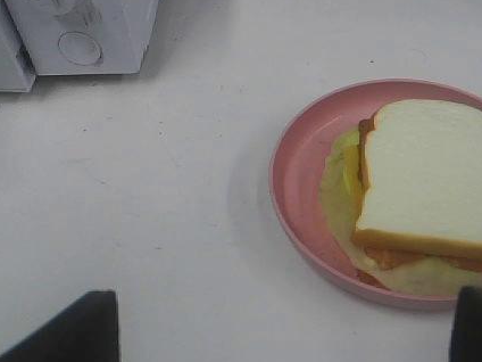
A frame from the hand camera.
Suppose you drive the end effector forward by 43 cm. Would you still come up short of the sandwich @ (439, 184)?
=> no
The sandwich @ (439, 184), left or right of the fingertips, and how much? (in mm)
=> 109 mm to the right
